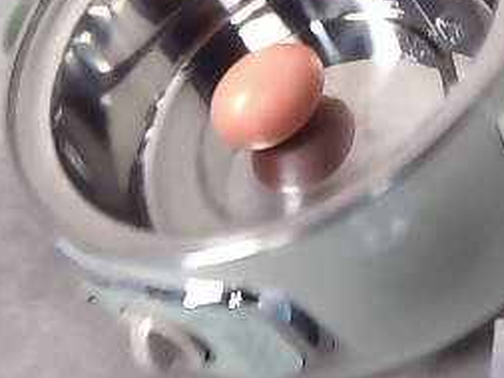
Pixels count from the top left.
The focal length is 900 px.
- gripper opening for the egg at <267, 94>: 5.6 cm.
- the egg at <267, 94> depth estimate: 40.4 cm.
